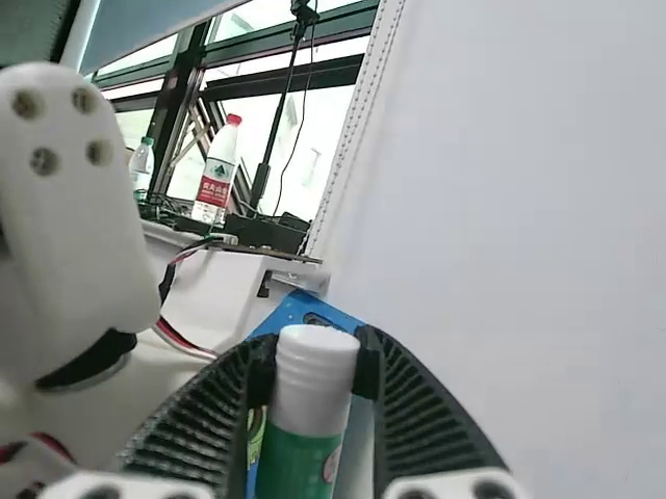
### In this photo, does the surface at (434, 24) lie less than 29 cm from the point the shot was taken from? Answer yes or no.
No.

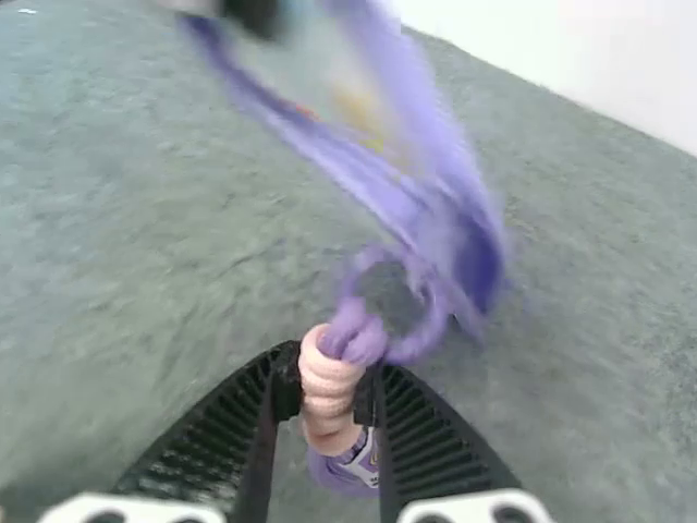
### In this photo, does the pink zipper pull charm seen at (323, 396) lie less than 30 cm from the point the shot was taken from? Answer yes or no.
Yes.

